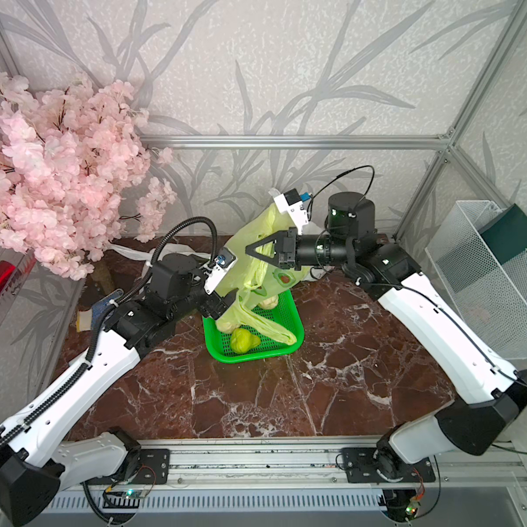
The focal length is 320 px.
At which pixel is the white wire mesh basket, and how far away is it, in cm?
(521, 302), 61.2 cm
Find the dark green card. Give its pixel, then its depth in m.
(512, 232), 0.740 m
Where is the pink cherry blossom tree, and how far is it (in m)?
(45, 171), 0.547 m
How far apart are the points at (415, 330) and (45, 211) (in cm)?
64.1
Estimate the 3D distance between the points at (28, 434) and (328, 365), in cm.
73.9
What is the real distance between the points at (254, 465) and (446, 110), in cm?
107.8
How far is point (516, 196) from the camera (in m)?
0.774
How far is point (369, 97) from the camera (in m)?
0.890
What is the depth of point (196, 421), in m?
0.819
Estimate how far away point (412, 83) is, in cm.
86.2
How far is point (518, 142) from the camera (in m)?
0.764
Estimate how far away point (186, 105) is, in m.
0.904
